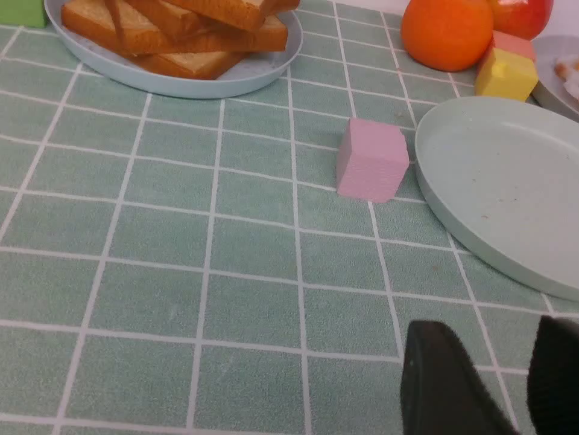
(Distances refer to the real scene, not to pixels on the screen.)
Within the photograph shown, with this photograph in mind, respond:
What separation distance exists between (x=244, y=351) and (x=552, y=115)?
1.051 ft

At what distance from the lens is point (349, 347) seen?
25.0 centimetres

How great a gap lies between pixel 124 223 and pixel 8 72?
0.493 feet

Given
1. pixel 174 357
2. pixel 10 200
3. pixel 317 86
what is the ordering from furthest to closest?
1. pixel 317 86
2. pixel 10 200
3. pixel 174 357

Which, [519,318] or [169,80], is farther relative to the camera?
[169,80]

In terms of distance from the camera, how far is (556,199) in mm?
375

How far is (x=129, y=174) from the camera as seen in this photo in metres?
0.298

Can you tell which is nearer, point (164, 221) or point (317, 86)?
point (164, 221)

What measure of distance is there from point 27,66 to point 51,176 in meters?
0.109

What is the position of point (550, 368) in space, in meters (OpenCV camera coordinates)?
(0.050, 0.029, 0.106)

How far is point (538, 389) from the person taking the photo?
0.111m

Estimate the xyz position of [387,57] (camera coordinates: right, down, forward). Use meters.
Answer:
(0.084, -0.138, 0.475)

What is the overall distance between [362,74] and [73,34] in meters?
0.218

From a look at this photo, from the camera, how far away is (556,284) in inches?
11.74

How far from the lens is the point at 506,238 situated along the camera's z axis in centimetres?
33.4

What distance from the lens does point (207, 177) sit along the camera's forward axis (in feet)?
1.022

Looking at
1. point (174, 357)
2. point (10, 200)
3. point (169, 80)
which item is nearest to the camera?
point (174, 357)

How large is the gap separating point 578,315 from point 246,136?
0.721 feet

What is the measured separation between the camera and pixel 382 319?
267mm

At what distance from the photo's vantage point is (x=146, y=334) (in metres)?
0.227

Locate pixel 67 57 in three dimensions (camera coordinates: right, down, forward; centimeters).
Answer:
(-14.9, -10.7, 36.6)

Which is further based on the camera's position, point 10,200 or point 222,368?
point 10,200

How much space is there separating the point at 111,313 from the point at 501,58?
36.2 centimetres
